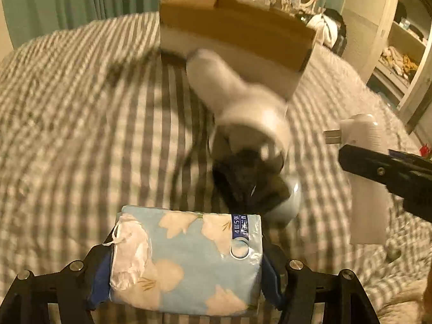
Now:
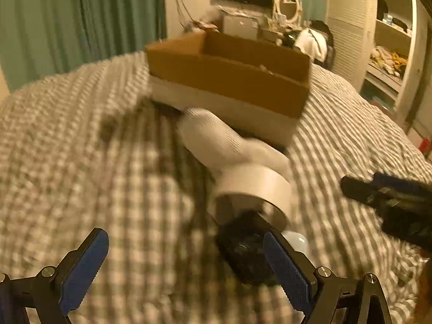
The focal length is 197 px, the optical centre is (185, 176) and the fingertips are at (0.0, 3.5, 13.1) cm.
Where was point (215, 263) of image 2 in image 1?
[210, 196]
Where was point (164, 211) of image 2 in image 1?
[164, 140]
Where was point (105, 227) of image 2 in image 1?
[106, 150]
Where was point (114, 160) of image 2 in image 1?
[119, 97]
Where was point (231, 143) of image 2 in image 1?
[234, 83]
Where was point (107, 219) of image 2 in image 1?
[109, 142]
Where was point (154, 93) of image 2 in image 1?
[162, 44]
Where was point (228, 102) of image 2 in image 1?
[235, 51]
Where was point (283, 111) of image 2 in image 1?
[287, 64]
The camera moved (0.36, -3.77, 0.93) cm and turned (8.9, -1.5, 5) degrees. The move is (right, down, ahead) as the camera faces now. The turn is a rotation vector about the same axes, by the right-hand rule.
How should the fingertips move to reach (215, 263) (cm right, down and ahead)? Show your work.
Same point in image 1: (210, 196)
Lens distortion: too large to triangulate
Depth by eye ≈ 17.9 cm
Right of the camera ≈ 3.0 cm
Down from the camera ≈ 8.6 cm
From the fingertips = (right, down, depth) − fingertips = (3.0, 8.6, 17.9) − (0.0, 3.5, 13.1) = (3.0, 5.1, 4.8) cm
If I closed now, would that point be between the fingertips? no
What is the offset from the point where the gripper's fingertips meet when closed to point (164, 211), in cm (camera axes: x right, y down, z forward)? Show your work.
Same point in image 1: (164, 140)
Lens distortion: small
Without the rotation = (164, 140) rotated by (-8.9, 1.5, -5) degrees = (168, 173)
Disparity in y = 173 − 211 = -38 px
Pixels from centre = 173 − 176 = -3 px
Depth = (focal length × move down − pixels from centre × move ahead) / disparity = (197 × (-3.77) − (-3) × 0.93) / (-38) = (-742.69 − (-2.79)) / (-38) = -739.9 / (-38) = 19.5 cm
Right of the camera = (x − centre x) × depth / focal length = (164 − 185) × 19.5 / 197 = -2.1 cm
Down from the camera = (y − centre y) × depth / focal length = (211 − 176) × 19.5 / 197 = 3.5 cm
From the fingertips = (right, down, depth) − fingertips = (-2.1, 3.5, 19.5) − (0.0, 3.5, 13.1) = (-2.1, 0.0, 6.4) cm
If I closed now, would that point be between the fingertips? no
